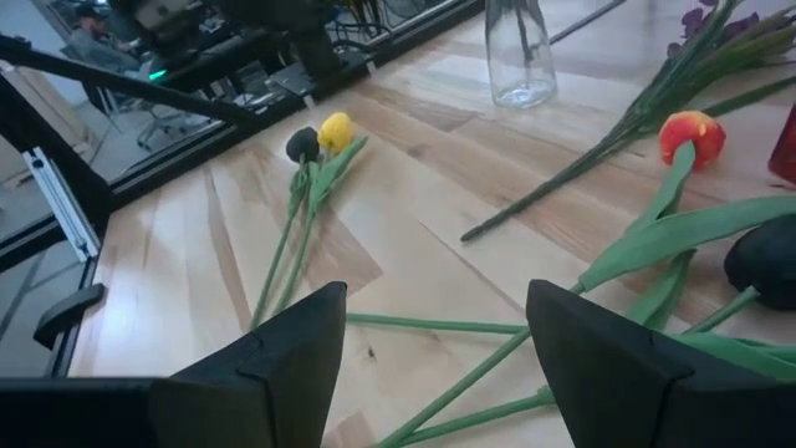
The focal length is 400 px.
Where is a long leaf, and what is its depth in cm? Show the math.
Pixel: (678, 232)
Edges: (677, 214), (690, 247)
Apparent span = √((690 - 677)² + (247 - 214)²) = 35 px
Physical span ≈ 1.6 cm
Distance = focal length · physical span / apparent span = 400 · 1.6 / 35 = 18.3 cm
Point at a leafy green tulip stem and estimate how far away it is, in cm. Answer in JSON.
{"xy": [750, 294], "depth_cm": 16.0}
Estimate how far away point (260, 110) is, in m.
0.58
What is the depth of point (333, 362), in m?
0.09
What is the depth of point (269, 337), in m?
0.07
